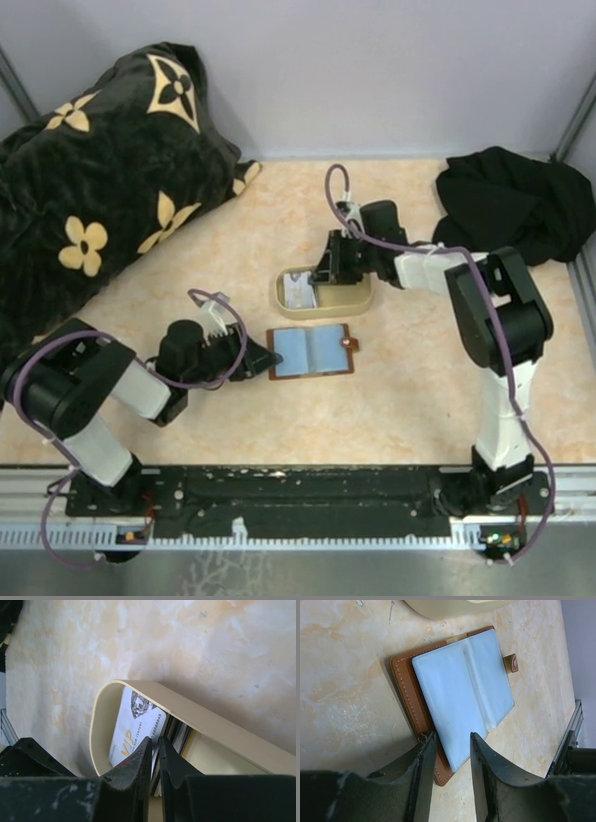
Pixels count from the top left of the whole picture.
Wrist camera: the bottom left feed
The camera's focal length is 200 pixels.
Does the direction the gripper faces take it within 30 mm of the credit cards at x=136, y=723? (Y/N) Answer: Y
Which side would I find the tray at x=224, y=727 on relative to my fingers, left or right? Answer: right
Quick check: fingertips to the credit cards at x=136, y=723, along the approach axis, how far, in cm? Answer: roughly 1.7 cm
